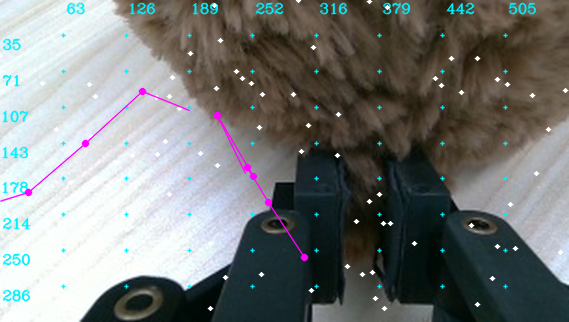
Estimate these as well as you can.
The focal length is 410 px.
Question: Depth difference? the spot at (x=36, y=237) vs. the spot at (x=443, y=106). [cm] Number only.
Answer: 5.2

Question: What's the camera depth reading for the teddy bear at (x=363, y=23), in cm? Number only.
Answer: 6.3

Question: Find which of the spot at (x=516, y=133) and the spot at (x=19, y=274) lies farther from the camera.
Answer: spot at (x=19, y=274)

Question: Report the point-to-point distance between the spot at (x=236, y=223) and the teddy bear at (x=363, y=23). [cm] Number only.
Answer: 7.3

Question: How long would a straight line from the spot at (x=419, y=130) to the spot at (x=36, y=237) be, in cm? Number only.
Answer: 11.6

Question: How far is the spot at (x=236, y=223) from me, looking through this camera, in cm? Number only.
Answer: 11.9

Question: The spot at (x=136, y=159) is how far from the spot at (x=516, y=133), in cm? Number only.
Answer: 11.2

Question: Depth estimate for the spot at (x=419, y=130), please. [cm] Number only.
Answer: 7.9

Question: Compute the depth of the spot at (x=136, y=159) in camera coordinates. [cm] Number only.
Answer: 13.6

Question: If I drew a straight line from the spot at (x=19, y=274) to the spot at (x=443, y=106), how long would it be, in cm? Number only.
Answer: 12.4

